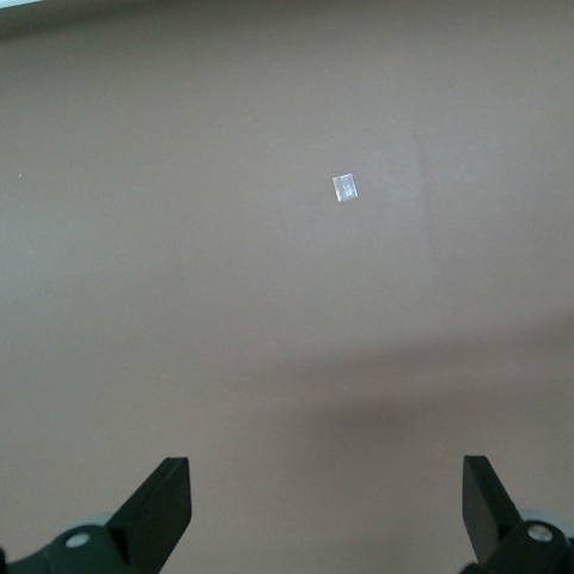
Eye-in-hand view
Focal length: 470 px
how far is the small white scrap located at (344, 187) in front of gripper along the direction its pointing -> Approximately 405 mm.
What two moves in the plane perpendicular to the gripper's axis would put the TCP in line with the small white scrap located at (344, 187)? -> Left by 4 mm; up by 153 mm.
